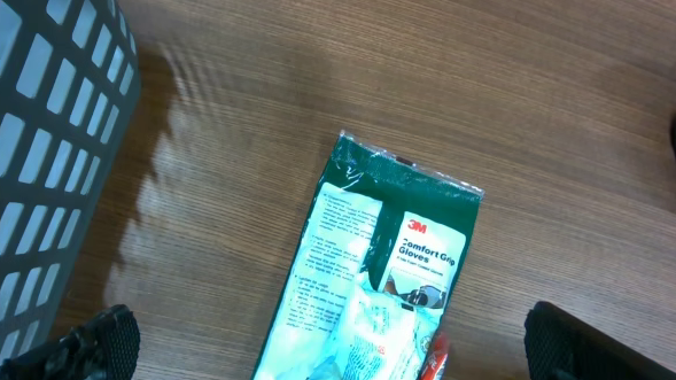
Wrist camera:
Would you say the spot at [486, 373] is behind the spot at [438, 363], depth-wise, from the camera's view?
Yes.
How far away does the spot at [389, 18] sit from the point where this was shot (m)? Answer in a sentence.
The spot at [389, 18] is at a depth of 0.345 m.
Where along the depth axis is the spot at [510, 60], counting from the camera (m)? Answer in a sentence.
The spot at [510, 60] is at a depth of 0.358 m.
